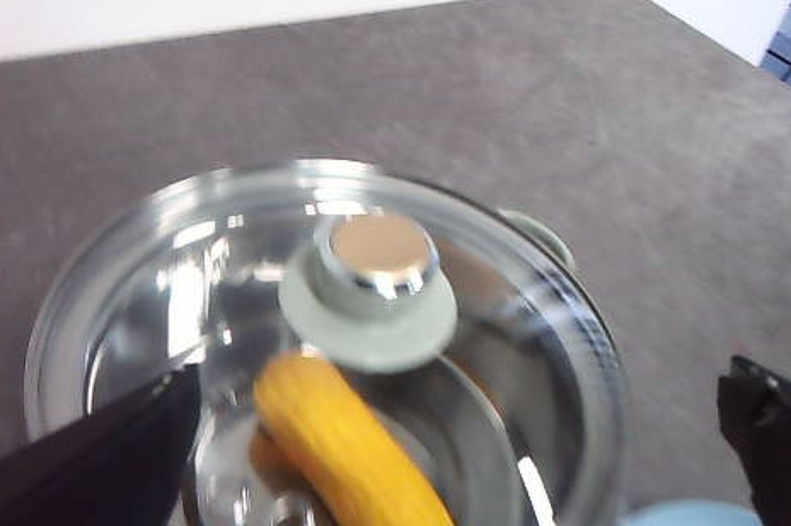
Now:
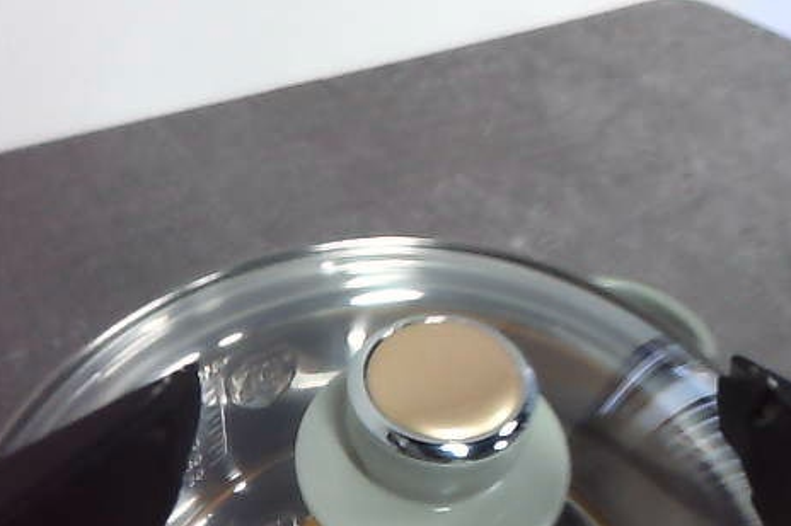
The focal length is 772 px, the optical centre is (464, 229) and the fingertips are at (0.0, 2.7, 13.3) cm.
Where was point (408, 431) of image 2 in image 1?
[356, 272]
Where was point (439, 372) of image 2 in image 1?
[378, 243]
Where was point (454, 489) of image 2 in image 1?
[381, 316]
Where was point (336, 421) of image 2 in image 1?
[307, 274]
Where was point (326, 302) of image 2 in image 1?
[297, 206]
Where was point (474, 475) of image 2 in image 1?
[395, 311]
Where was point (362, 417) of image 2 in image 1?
[327, 266]
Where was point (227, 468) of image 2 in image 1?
[217, 321]
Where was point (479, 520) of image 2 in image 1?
[396, 338]
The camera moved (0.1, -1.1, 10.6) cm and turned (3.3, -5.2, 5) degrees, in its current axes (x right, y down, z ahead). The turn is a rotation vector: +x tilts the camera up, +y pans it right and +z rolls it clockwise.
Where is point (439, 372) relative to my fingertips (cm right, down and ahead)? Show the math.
In image 1: (378, 243)
Lens distortion: small
With the camera's turn undone = (378, 243) rotated by (-3.3, 5.2, -5) degrees = (452, 292)
Shift in y = 292 - 372 = -80 px
Pixels from centre = 292 - 229 = 63 px
Depth = (focal length * move down - pixels from centre * move ahead) / shift = (772 * (-1.1) - 63 * 10.6) / (-80) = (-849.2 - 667.8) / (-80) = -1517 / (-80) = 19.0 cm
Right of the camera = (x - centre x) * depth / focal length = (439 - 464) * 19.0 / 772 = -0.6 cm
Down from the camera = (y - centre y) * depth / focal length = (372 - 229) * 19.0 / 772 = 3.5 cm
From the fingertips = (right, down, depth) - fingertips = (-0.6, 3.5, 19.0) - (0.0, 2.7, 13.3) = (-0.6, 0.8, 5.7) cm
Is that point where the fingertips would close? no
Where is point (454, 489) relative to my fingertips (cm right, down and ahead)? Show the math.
In image 1: (381, 316)
Lens distortion: small
With the camera's turn undone = (381, 316) rotated by (-3.3, 5.2, -5) degrees = (461, 365)
Shift in y = 365 - 489 = -124 px
Pixels from centre = 365 - 229 = 136 px
Depth = (focal length * move down - pixels from centre * move ahead) / shift = (772 * (-1.1) - 136 * 10.6) / (-124) = (-849.2 - 1441.6) / (-124) = -2290.8 / (-124) = 18.5 cm
Right of the camera = (x - centre x) * depth / focal length = (454 - 464) * 18.5 / 772 = -0.2 cm
Down from the camera = (y - centre y) * depth / focal length = (489 - 229) * 18.5 / 772 = 6.2 cm
From the fingertips = (right, down, depth) - fingertips = (-0.2, 6.2, 18.5) - (0.0, 2.7, 13.3) = (-0.2, 3.5, 5.2) cm
Is that point where the fingertips would close? no
